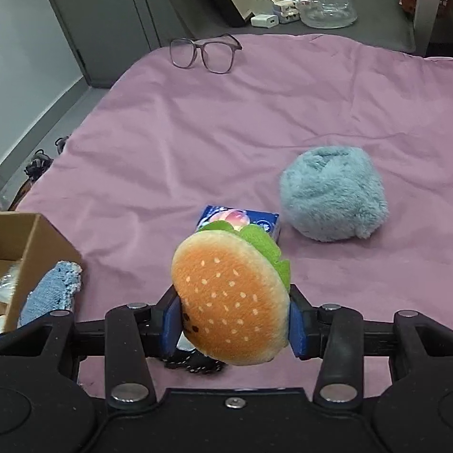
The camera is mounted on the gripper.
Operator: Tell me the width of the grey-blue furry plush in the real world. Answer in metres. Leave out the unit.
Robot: 0.084
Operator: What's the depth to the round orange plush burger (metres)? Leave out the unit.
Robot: 0.114
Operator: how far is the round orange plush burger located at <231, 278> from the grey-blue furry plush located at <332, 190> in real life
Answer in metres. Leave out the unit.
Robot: 0.169
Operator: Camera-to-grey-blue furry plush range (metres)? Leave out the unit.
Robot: 0.262
